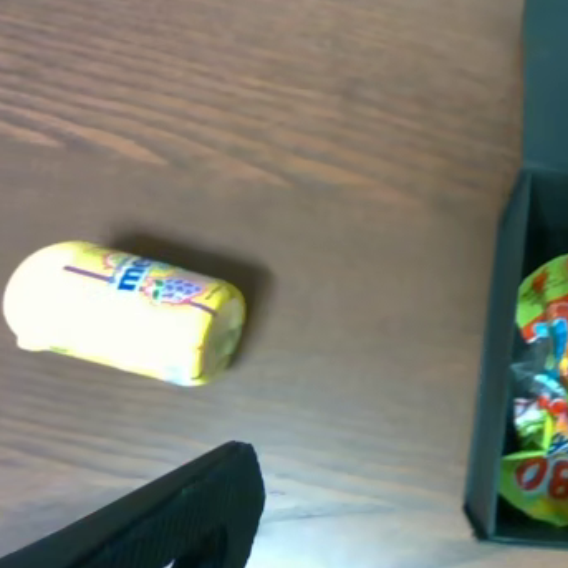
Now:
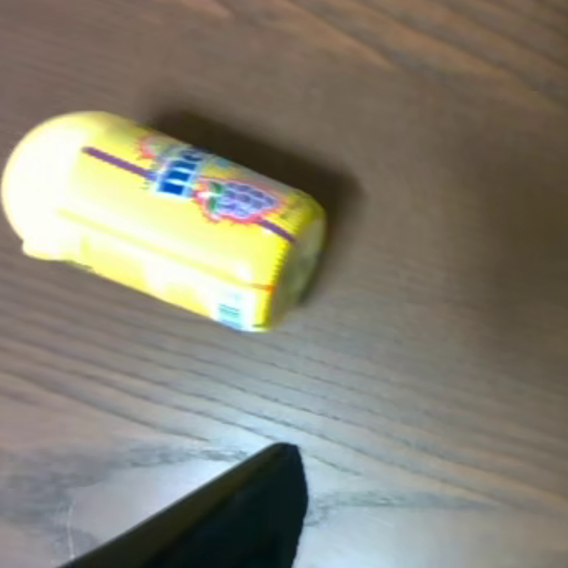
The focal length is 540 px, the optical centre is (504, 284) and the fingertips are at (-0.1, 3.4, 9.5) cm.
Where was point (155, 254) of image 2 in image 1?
[116, 334]
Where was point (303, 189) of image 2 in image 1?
[225, 279]
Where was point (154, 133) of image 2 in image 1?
[114, 251]
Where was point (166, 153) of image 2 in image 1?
[122, 263]
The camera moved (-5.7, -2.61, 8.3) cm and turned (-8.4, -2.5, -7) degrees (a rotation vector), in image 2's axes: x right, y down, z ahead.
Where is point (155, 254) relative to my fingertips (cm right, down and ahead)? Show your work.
Same point in image 1: (116, 334)
Lens distortion: small
Corrected for the turn = (116, 334) rotated by (8.4, 2.5, 7) degrees = (151, 210)
Disparity in y = 210 - 254 = -44 px
Pixels from centre = 210 - 284 = -74 px
Depth = (focal length * move down - pixels from centre * move ahead) / disparity = (540 * (-2.61) - (-74) * 8.3) / (-44) = (-1409.4 - (-614.2)) / (-44) = -795.2 / (-44) = 18.1 cm
Right of the camera = (x - centre x) * depth / focal length = (155 - 504) * 18.1 / 540 = -11.7 cm
Down from the camera = (y - centre y) * depth / focal length = (254 - 284) * 18.1 / 540 = -1.0 cm
From the fingertips = (right, down, depth) - fingertips = (-11.7, -1.0, 18.1) - (-0.1, 3.4, 9.5) = (-11.6, -4.4, 8.6) cm
Between the fingers? no
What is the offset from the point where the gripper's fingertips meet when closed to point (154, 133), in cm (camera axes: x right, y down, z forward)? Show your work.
Same point in image 1: (114, 251)
Lens distortion: small
Corrected for the turn = (114, 251) rotated by (8.4, 2.5, 7) degrees = (151, 126)
Disparity in y = 126 - 133 = -7 px, too small to triangulate
Depth ~ 19.2 cm
Right of the camera ~ -12.6 cm
Down from the camera ~ -5.5 cm
From the fingertips = (right, down, depth) - fingertips = (-12.6, -5.5, 19.2) - (-0.1, 3.4, 9.5) = (-12.5, -8.9, 9.7) cm
Between the fingers? no
